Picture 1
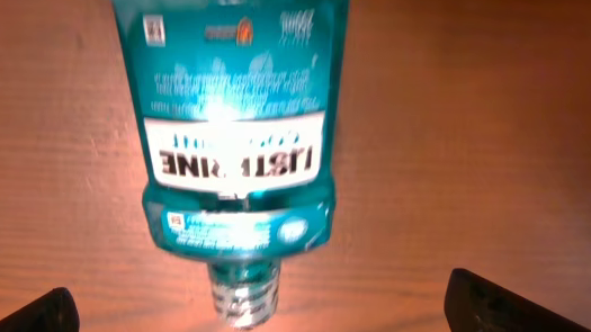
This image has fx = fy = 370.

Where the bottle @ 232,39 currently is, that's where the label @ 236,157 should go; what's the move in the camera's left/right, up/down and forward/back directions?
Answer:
0.1 cm to the left, 2.9 cm up, 1.7 cm back.
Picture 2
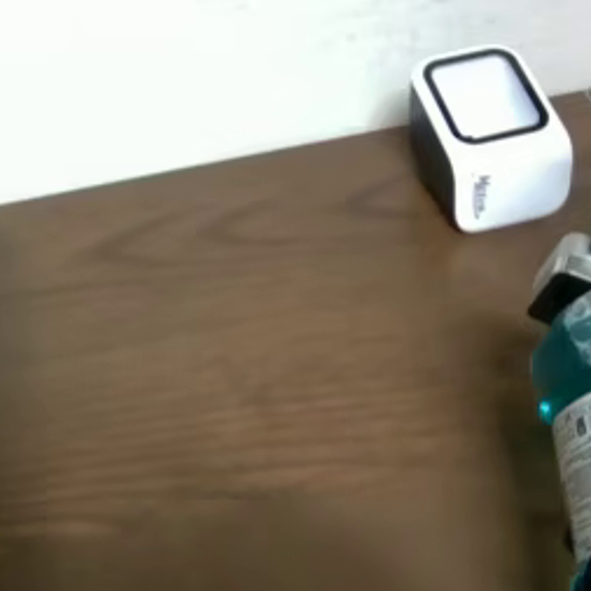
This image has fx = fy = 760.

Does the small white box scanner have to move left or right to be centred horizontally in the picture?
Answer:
Left.
